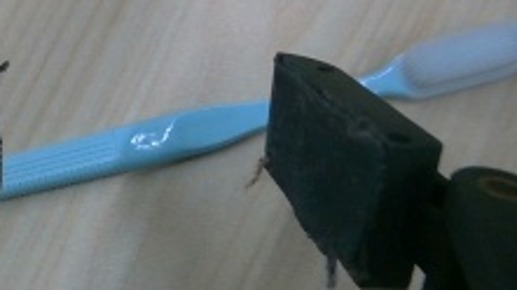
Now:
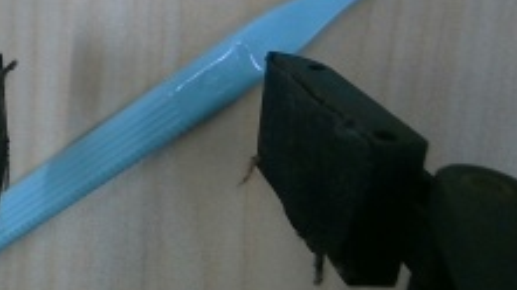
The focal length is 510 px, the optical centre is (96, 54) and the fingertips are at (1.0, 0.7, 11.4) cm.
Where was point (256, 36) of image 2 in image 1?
[192, 119]
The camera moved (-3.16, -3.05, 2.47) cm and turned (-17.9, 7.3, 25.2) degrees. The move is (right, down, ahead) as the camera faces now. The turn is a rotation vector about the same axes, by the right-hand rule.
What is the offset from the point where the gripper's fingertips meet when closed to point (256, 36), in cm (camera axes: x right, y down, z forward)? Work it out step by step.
In image 1: (192, 119)
Lens distortion: small
Without the rotation = (192, 119) rotated by (17.9, -7.3, -25.2) degrees = (112, -70)
Shift in x = 112 - 256 = -144 px
Pixels from centre = 112 - 96 = 16 px
Depth = (focal length * move right - pixels from centre * move ahead) / shift = (510 * (-3.16) - 16 * 2.47) / (-144) = (-1611.6 - 39.52) / (-144) = -1651.12 / (-144) = 11.5 cm
Right of the camera = (x - centre x) * depth / focal length = (256 - 96) * 11.5 / 510 = 3.6 cm
Down from the camera = (y - centre y) * depth / focal length = (36 - 54) * 11.5 / 510 = -0.4 cm
From the fingertips = (right, down, depth) - fingertips = (3.6, -0.4, 11.5) - (1.0, 0.7, 11.4) = (2.6, -1.1, 0.1) cm
Is that point where the fingertips would close? maybe
